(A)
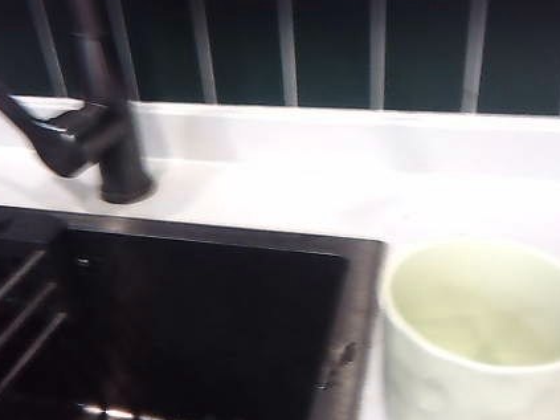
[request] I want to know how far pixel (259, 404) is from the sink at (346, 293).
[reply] 7.0 inches
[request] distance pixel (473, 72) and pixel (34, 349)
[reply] 16.5 inches
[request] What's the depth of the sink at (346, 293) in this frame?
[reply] 15.9 inches
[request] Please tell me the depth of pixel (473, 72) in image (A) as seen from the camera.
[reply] 19.5 inches
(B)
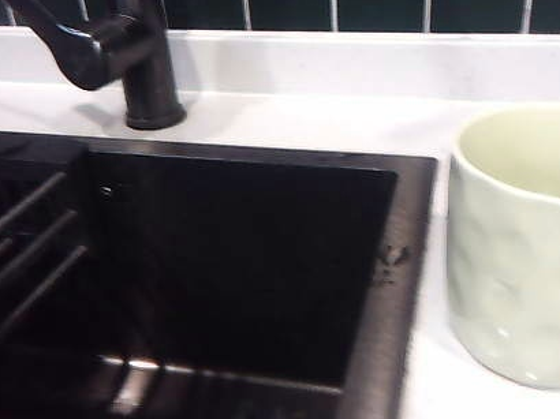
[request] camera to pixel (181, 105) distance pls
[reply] 21.1 inches
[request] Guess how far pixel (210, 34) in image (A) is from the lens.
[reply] 20.9 inches
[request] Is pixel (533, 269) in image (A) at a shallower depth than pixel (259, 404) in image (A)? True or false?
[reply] true
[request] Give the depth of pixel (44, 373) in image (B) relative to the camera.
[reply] 22.4 inches
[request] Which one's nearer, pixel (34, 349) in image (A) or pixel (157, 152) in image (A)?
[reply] pixel (34, 349) in image (A)
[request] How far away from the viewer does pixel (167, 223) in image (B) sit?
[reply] 18.8 inches
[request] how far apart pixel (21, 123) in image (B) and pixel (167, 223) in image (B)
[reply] 6.3 inches
